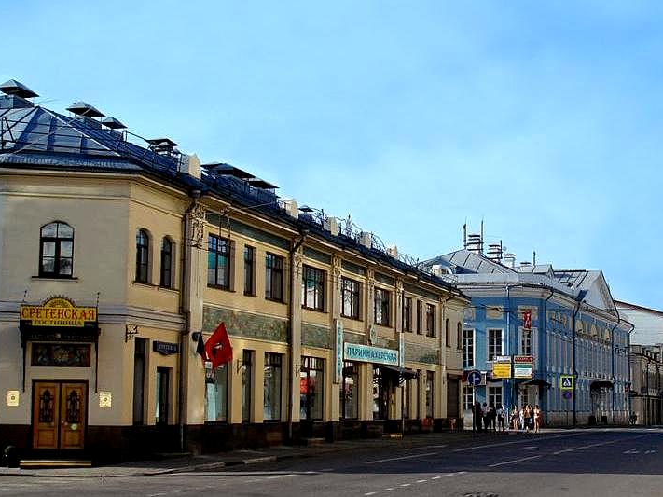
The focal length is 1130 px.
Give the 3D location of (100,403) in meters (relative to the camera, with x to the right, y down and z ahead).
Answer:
(-6.03, 4.04, 29.41)

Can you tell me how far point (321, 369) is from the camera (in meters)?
43.8

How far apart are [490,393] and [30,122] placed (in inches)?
1875

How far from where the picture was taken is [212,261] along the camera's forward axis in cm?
3491

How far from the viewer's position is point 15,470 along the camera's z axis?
27.5m

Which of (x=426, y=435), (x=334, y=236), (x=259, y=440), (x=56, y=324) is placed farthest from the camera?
(x=426, y=435)

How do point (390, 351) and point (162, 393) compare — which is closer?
point (162, 393)

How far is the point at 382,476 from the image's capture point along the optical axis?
26.1m

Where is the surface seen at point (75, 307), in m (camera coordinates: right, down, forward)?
(-6.69, 1.54, 29.51)

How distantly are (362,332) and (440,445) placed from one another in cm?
633

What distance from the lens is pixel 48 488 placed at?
22846mm

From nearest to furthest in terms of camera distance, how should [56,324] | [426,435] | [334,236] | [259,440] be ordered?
[56,324], [259,440], [334,236], [426,435]

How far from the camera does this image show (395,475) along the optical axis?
2643 cm

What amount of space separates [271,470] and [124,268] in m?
6.68

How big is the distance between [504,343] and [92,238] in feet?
163

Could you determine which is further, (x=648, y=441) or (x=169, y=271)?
(x=648, y=441)

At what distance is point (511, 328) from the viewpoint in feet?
249

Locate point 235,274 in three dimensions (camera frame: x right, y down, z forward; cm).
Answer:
(-308, 84, 3623)

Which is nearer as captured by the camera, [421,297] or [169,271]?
[169,271]

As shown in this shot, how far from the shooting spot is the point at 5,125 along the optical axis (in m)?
32.1

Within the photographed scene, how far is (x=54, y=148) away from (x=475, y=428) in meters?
34.7

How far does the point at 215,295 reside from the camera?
3494 centimetres

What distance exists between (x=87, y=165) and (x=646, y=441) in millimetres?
31204
